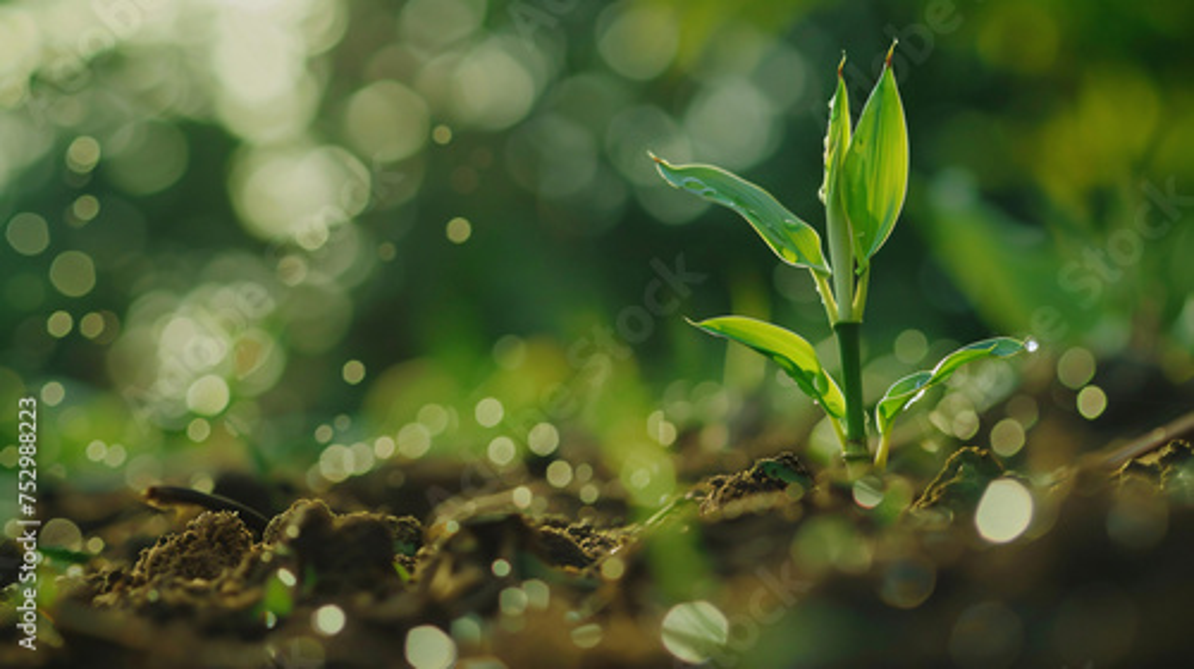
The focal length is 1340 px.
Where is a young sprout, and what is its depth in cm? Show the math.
Position in the image: (848, 259)
Edge pixels: (844, 58), (863, 469)
Span in pixels = √((863 − 844)² + (469 − 58)²) = 411 px
Actual span ≈ 9.6 cm
Distance = focal length × actual span ÷ span in pixels = 1340 × 9.6 ÷ 411 = 31.3 cm
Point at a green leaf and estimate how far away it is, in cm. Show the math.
Position in the image: (877, 168)
Edge pixels: (865, 268), (891, 46)
Span in pixels = √((891 − 865)² + (268 − 46)²) = 224 px
Actual span ≈ 5.2 cm
Distance = focal length × actual span ÷ span in pixels = 1340 × 5.2 ÷ 224 = 31.1 cm
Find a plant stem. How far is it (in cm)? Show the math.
Position in the image: (851, 390)
Edge pixels: (846, 321), (856, 462)
Span in pixels = √((856 − 846)² + (462 − 321)²) = 141 px
Actual span ≈ 3.3 cm
Distance = focal length × actual span ÷ span in pixels = 1340 × 3.3 ÷ 141 = 31.4 cm
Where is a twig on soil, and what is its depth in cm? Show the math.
Position in the image: (206, 502)
Edge pixels: (146, 490), (268, 522)
Span in pixels = √((268 − 146)² + (522 − 490)²) = 126 px
Actual span ≈ 3.2 cm
Distance = focal length × actual span ÷ span in pixels = 1340 × 3.2 ÷ 126 = 34.0 cm
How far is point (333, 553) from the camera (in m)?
0.26
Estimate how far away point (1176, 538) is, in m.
0.22
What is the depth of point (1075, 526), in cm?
22.0
